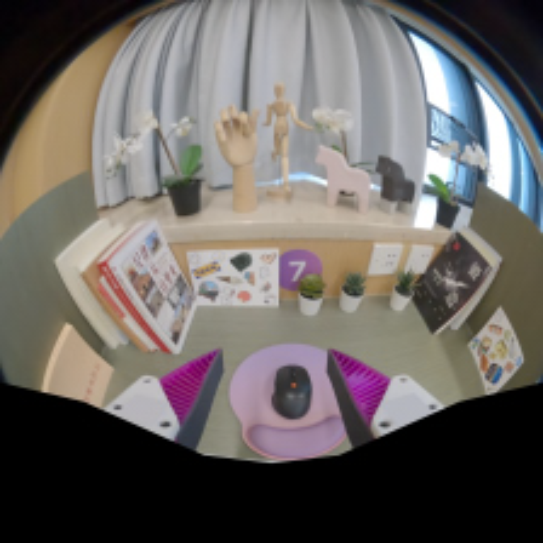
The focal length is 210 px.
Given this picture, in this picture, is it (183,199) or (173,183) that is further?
(183,199)

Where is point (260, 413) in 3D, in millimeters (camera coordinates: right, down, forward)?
(-19, 244, 304)

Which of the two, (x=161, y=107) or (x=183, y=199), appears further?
(x=161, y=107)

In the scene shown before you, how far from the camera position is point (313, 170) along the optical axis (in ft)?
2.698

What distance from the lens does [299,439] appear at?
0.250m

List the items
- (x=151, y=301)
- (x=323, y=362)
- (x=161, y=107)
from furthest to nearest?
1. (x=161, y=107)
2. (x=323, y=362)
3. (x=151, y=301)

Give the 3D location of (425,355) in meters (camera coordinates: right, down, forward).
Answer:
(0.361, 0.199, 0.369)

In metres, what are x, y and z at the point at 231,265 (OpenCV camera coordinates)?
(-0.092, -0.012, 0.478)

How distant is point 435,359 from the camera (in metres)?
0.351

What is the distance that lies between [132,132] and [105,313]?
64.1 centimetres

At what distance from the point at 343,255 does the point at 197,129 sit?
26.65 inches

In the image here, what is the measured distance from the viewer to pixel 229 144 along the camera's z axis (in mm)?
384

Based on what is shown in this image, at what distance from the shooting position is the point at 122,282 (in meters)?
0.288

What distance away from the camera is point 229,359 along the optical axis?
0.402 m

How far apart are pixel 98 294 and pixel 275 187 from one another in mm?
534

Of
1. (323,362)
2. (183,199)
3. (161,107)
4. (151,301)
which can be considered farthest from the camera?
(161,107)

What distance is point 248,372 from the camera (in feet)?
1.228

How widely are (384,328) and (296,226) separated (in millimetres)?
322

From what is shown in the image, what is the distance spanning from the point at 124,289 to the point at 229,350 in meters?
0.244

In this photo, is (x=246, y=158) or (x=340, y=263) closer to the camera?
(x=246, y=158)

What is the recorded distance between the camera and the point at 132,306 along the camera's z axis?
12.47 inches

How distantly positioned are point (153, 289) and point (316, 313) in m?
0.371

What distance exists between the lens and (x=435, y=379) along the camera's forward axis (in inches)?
12.20
